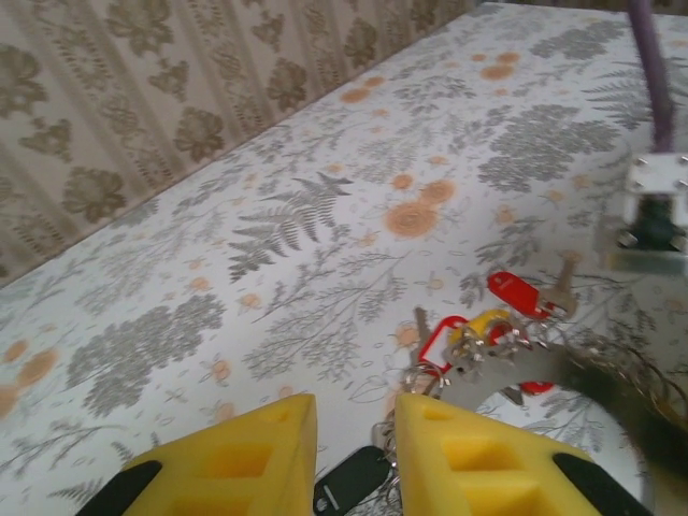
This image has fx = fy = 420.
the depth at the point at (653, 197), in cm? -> 16.7 centimetres
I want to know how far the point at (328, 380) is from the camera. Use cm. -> 27.7 centimetres
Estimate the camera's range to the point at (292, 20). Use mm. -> 542 millimetres
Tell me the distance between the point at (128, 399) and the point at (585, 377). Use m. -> 0.304 metres
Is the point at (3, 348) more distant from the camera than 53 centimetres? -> no
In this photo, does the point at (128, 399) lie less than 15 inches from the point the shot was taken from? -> yes
